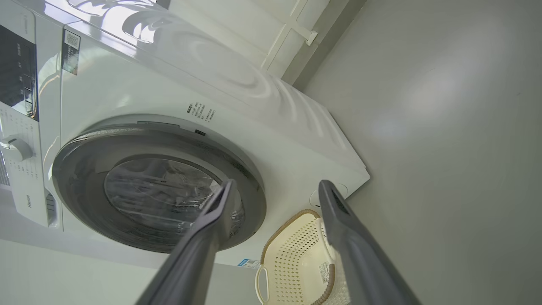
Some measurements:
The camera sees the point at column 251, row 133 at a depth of 42 cm.
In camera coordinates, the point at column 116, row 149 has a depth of 39 cm.
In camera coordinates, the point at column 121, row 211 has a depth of 53 cm.
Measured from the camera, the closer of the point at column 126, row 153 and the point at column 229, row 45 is the point at column 126, row 153.
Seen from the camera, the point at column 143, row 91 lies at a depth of 35 cm.
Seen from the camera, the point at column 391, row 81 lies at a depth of 62 cm.
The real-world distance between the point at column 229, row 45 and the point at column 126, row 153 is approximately 85 cm.
